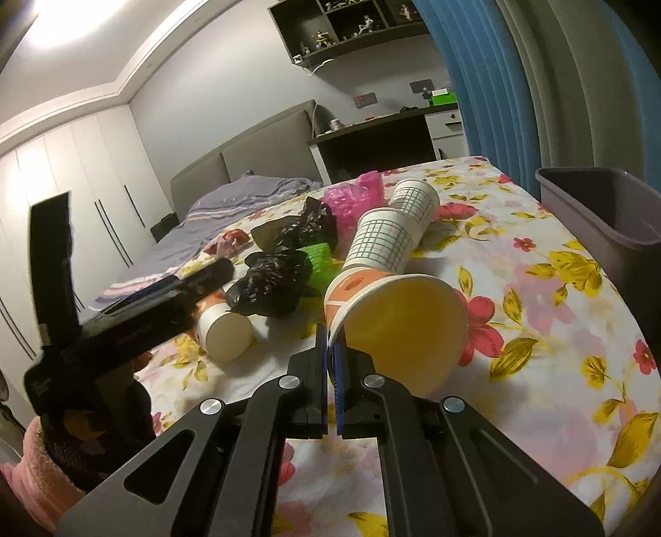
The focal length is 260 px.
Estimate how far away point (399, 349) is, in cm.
14.1
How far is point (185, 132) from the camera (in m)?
2.096
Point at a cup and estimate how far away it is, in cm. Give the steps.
Location: (386, 237)
Endpoints: (355, 234), (410, 253)
Size in pixels = √((410 - 355)² + (253 - 234)²) = 58 px
True size ≈ 5.5 cm
Depth = focal length × true size / size in pixels = 260 × 5.5 / 58 = 24.7 cm
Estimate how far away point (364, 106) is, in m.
1.671
